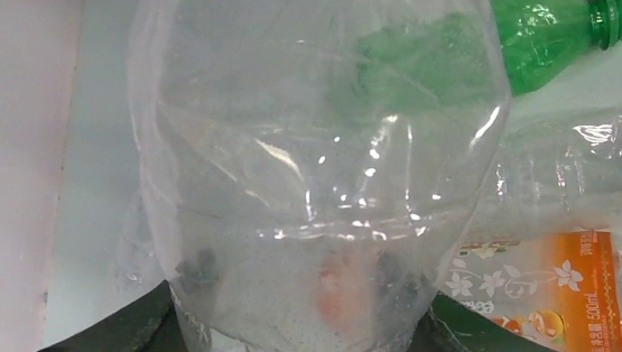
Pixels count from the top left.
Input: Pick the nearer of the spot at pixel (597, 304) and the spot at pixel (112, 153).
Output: spot at pixel (597, 304)
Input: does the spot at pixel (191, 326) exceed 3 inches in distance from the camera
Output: yes
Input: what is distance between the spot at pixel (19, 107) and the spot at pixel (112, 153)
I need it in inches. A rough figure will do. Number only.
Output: 6
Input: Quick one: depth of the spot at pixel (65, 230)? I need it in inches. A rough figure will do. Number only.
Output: 24
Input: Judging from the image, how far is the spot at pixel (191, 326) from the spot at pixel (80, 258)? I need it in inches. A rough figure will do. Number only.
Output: 22
